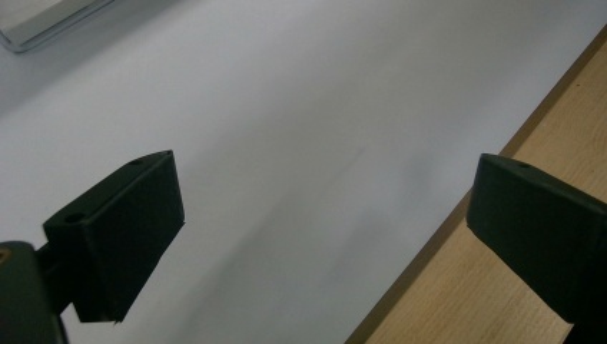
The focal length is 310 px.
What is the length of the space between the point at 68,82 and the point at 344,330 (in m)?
0.200

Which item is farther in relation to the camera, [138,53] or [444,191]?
[138,53]

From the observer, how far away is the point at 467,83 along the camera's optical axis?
153mm

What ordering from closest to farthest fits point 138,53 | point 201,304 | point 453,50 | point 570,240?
point 570,240
point 201,304
point 453,50
point 138,53

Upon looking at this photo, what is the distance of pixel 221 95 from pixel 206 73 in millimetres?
19

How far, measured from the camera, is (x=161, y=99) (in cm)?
16.7

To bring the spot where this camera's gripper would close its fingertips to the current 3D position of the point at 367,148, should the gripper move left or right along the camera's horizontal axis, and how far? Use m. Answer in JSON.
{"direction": "right", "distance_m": 0.019}

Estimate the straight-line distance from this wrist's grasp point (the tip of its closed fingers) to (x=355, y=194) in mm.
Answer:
24

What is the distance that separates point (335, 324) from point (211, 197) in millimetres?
73

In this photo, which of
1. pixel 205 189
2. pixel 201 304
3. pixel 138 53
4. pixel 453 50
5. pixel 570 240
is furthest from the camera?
pixel 138 53

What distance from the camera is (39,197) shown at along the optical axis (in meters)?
0.146

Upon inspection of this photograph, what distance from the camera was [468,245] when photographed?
0.134m

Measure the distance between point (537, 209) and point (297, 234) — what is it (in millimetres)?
82

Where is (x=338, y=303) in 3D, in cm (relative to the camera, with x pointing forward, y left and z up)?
(11.2, -1.3, -4.7)

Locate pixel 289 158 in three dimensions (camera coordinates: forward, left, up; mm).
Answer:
(142, 6, 6)

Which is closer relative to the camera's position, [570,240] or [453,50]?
[570,240]

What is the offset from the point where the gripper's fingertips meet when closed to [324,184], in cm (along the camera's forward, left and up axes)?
(2.4, 0.1, -0.3)

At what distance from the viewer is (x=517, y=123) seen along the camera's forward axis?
140 mm

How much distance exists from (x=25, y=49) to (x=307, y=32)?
0.584 ft

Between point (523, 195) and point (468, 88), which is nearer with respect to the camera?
point (523, 195)

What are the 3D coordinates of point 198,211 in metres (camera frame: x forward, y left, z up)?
(0.135, 0.046, -0.017)

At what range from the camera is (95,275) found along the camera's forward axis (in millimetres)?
65

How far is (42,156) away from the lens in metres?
0.157

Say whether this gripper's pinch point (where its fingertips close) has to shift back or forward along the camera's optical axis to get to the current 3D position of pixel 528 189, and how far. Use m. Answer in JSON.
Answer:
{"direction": "back", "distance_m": 0.047}

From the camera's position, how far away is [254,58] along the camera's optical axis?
175 mm

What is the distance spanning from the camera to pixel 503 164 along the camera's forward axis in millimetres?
72

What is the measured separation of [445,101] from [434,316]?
3.81 inches
